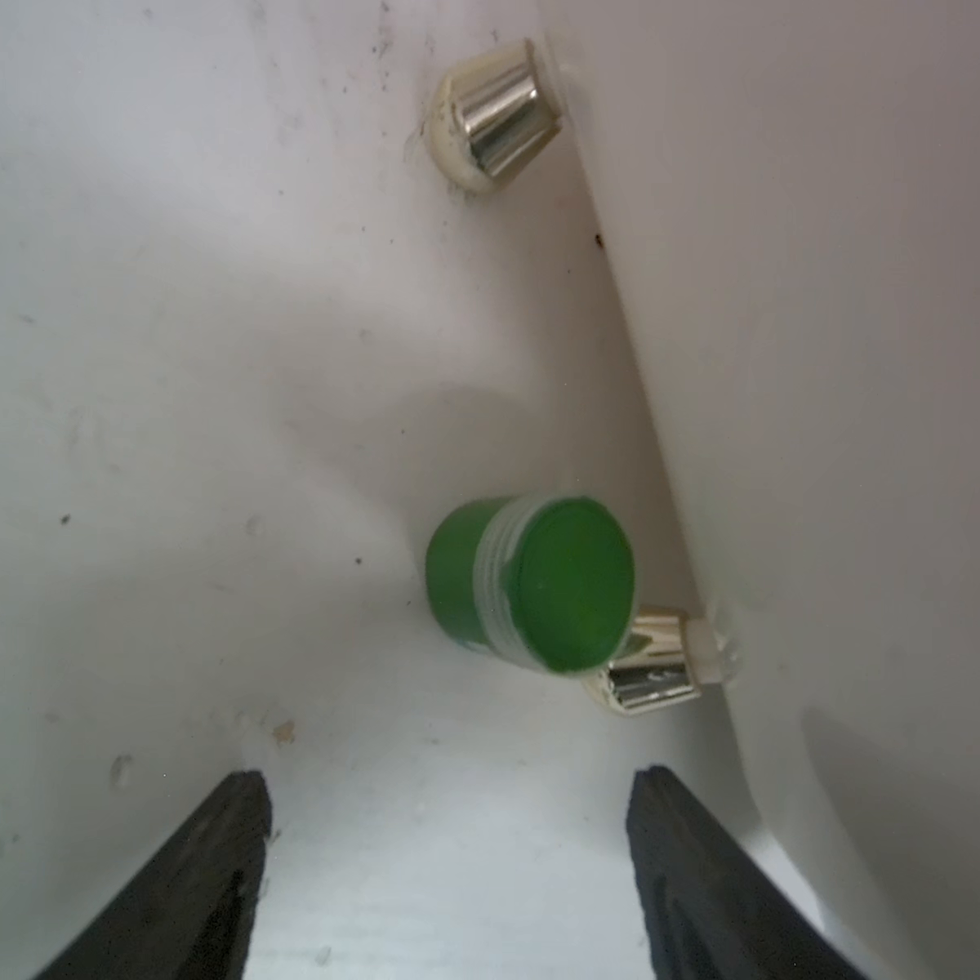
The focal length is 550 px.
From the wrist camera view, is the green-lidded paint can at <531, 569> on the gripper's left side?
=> no
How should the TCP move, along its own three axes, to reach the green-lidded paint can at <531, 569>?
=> right 0.014 m, up 0.032 m, forward 0.017 m
